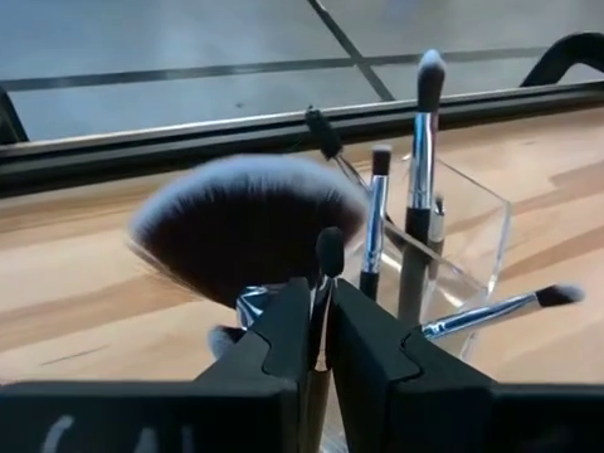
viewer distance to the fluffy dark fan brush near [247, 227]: 117 millimeters
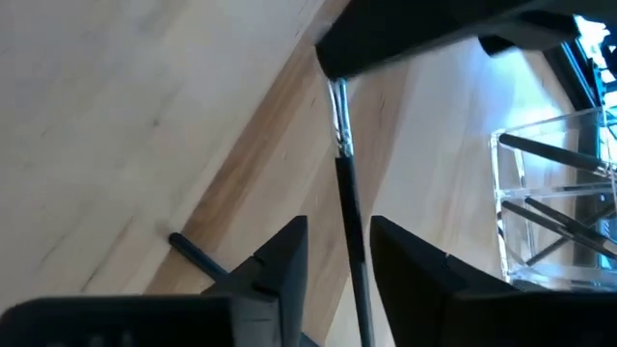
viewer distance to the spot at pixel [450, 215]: 230 millimeters
